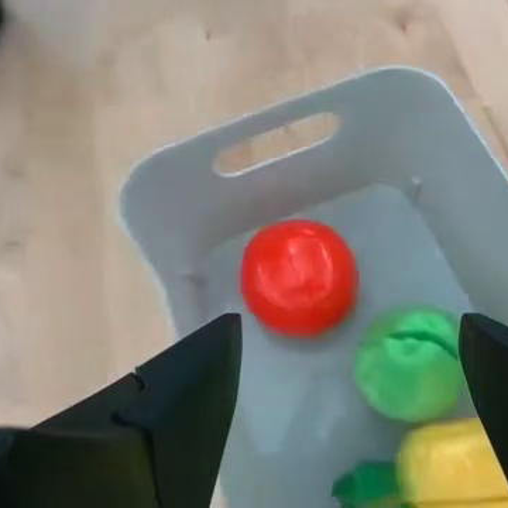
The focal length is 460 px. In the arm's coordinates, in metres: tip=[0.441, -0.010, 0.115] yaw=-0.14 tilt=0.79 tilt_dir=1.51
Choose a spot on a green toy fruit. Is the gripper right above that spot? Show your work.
Green toy fruit: pixel (409, 374)
Spot straight below the gripper: (356, 392)
Gap right in the picture ≈ 0.020 m
Gap up in the picture ≈ 0.004 m
Picture right, in the arm's axes = (cos(yaw), sin(yaw)) = (cos(-0.14), sin(-0.14)) = (0.990, -0.140)
Picture up, in the arm's axes = (-sin(yaw), cos(yaw)) = (0.140, 0.990)
Move = gap right * picture right + gap up * picture up = 0.020 * (0.990, -0.140) + 0.004 * (0.140, 0.990) = (0.020, 0.001) m
Target = tip + move = (0.441, -0.010) + (0.020, 0.001) = (0.461, -0.009) m
Length of the move = sqrt(0.020^2 + 0.001^2) = 0.02002 m
Lined up (within 0.02 m)? 0.02002 >= 0.02, so no
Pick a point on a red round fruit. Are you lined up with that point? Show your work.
Red round fruit: pixel (299, 267)
Spot straight below the gripper: (356, 392)
Gap right in the picture ≈ -0.022 m
Gap up in the picture ≈ 0.049 m
Picture right, in the arm's axes = (cos(yaw), sin(yaw)) = (cos(-0.14), sin(-0.14)) = (0.990, -0.140)
Picture up, in the arm's axes = (-sin(yaw), cos(yaw)) = (0.140, 0.990)
Move = gap right * picture right + gap up * picture up = -0.022 * (0.990, -0.140) + 0.049 * (0.140, 0.990) = (-0.015, 0.052) m
Target = tip + move = (0.441, -0.010) + (-0.015, 0.052) = (0.426, 0.042) m
Length of the move = sqrt((-0.015)^2 + 0.052^2) = 0.054 m
Lined up (within 0.02 m)? 0.054 >= 0.02, so no
